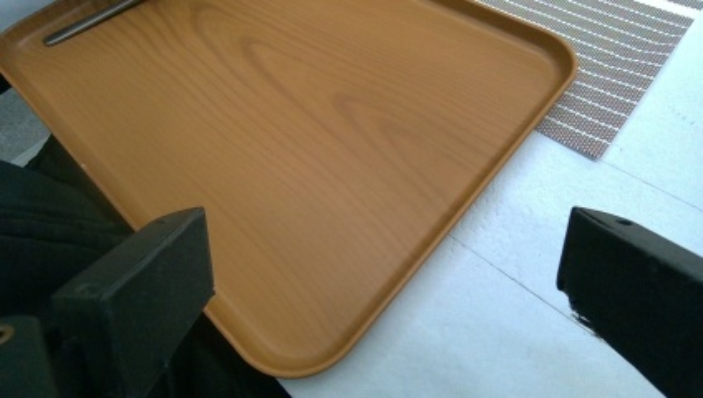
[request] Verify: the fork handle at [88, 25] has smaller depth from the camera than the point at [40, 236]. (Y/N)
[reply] N
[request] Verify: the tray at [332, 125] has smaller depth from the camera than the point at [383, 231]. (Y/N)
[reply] N
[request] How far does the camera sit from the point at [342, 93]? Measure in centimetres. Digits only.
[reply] 23.8
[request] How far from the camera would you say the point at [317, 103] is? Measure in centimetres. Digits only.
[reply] 23.6
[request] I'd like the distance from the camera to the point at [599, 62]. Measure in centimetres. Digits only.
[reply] 23.7
